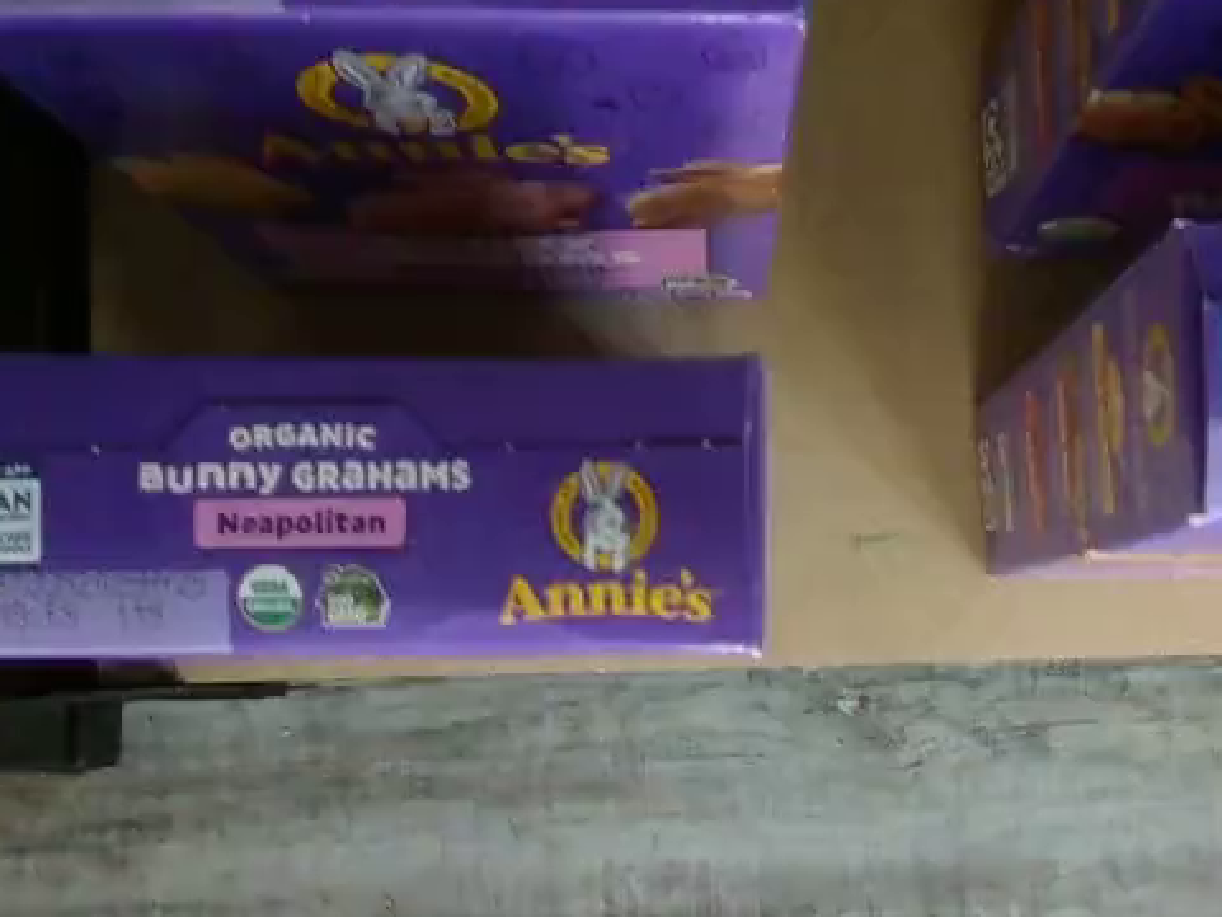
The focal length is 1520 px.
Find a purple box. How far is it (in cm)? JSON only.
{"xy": [69, 506], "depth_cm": 22.9}
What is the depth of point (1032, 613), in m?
0.420
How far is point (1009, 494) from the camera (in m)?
0.379
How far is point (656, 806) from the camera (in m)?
0.491
